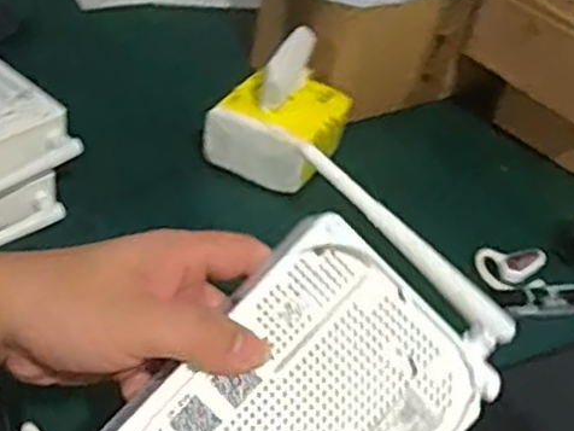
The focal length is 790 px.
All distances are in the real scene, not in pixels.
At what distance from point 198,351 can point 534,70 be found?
0.53 metres

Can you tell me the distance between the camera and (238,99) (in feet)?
2.23

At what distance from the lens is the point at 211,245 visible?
0.35 metres

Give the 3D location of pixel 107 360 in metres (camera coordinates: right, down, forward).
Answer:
(-0.073, 0.059, 0.309)

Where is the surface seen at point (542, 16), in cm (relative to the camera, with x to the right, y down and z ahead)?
(21.3, -16.9, 72.2)

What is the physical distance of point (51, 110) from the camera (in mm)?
593

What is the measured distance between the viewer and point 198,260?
1.132ft

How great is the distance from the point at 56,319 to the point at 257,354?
0.08 metres

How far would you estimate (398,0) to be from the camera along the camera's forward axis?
0.72 meters

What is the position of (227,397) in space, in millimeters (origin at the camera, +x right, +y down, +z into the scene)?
(-26, 77, 327)

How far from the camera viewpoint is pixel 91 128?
65.9 centimetres

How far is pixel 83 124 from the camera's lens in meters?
0.66

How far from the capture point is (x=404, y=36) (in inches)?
29.49

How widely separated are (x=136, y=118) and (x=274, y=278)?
37.5 cm

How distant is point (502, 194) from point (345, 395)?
1.613ft

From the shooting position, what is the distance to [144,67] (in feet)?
2.45

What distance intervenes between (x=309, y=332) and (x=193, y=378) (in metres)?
0.06
